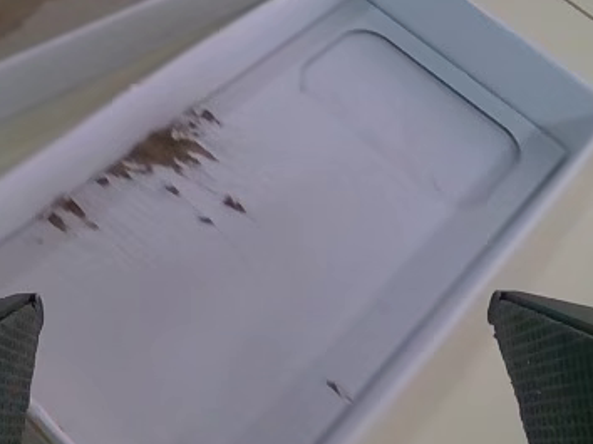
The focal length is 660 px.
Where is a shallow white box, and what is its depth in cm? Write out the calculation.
Pixel: (247, 272)
Opposite edges: (125, 93), (419, 364)
Size in the image = sqrt((419 - 125)^2 + (364 - 93)^2) = 400 px
Physical size ≈ 11.4 cm
Distance = focal length * physical size / size in the image = 660 * 11.4 / 400 = 18.8 cm
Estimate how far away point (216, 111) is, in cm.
22.8
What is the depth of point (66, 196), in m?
0.199
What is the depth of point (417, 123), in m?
0.239
